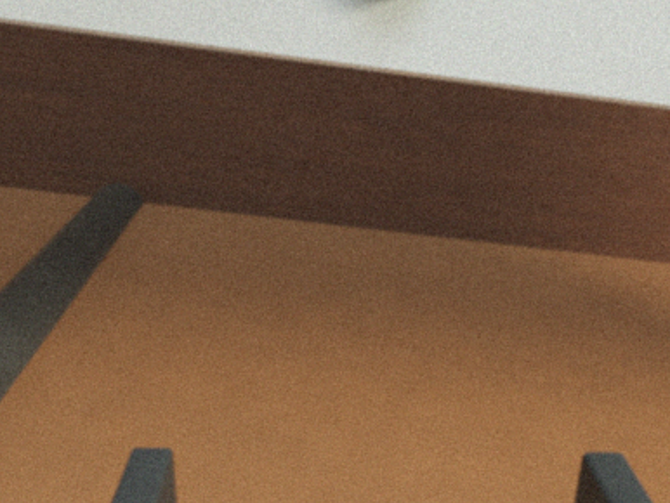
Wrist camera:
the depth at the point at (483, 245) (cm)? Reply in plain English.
From where the picture was taken, the point at (483, 245) is about 130.5 centimeters away.
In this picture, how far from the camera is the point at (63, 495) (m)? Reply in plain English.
The estimated depth of the point at (63, 495) from the camera is 0.547 meters.
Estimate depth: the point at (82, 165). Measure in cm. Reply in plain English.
Measured from the camera, the point at (82, 165) is 124.6 centimeters away.
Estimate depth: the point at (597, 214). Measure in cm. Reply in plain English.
In this image, the depth of the point at (597, 214) is roughly 131.5 centimeters.
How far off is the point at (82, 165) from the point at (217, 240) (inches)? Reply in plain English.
The segment joining the point at (217, 240) and the point at (82, 165) has a length of 11.6 inches.
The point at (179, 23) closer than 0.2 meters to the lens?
no
